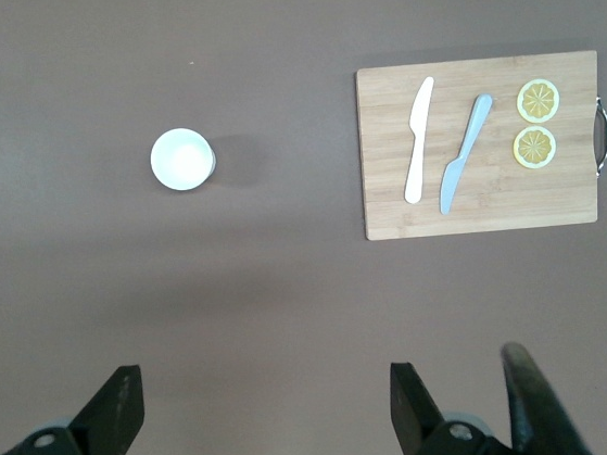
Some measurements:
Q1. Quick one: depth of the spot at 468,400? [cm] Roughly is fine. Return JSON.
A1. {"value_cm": 65}

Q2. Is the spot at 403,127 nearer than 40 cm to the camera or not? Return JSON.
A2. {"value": false}

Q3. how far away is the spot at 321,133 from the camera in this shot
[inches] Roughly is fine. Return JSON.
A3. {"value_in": 23}

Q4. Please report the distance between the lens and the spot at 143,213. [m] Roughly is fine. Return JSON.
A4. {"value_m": 0.60}

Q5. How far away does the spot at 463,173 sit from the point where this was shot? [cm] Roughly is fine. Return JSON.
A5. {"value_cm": 59}

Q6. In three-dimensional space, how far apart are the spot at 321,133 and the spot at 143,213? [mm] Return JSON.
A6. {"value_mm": 281}

